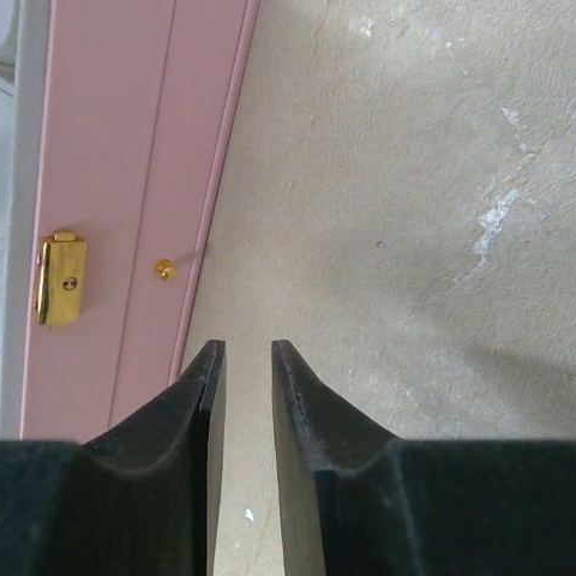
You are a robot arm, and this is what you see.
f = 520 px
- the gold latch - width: 0.6 in.
